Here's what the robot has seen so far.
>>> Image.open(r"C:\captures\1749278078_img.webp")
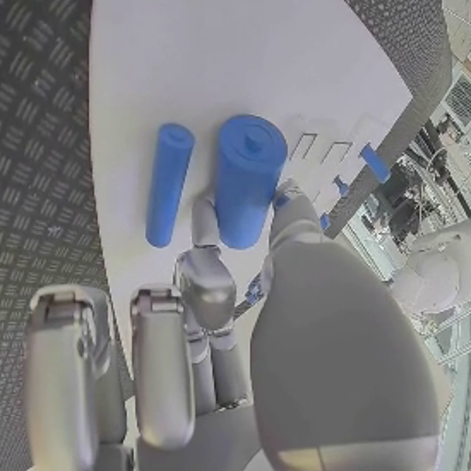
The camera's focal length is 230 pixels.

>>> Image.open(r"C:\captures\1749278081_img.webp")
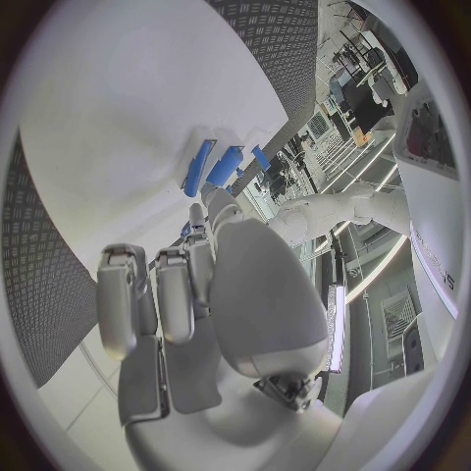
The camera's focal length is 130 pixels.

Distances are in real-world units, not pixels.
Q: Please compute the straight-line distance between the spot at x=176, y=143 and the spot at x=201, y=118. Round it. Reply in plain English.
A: The distance is about 1 inch.
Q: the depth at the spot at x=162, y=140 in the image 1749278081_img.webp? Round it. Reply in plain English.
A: I'd estimate 3 inches.
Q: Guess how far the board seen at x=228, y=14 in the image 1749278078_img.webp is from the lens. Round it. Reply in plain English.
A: Roughly 3 inches.
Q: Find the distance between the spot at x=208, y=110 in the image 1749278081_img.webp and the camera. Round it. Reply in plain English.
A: 3 inches, roughly.
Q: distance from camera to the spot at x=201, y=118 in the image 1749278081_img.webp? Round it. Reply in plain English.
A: Around 3 inches.
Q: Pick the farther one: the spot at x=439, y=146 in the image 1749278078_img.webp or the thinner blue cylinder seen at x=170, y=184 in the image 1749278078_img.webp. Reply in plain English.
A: The spot at x=439, y=146 in the image 1749278078_img.webp is the more distant one.
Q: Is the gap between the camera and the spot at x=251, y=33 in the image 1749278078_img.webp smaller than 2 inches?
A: no
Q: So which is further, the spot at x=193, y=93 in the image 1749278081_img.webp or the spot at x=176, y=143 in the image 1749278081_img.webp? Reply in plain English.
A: The spot at x=176, y=143 in the image 1749278081_img.webp, it's more distant.
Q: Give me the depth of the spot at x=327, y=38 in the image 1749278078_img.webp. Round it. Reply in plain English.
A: Roughly 4 inches from the viewpoint.
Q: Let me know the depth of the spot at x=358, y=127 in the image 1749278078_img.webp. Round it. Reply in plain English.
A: 8 inches or so.
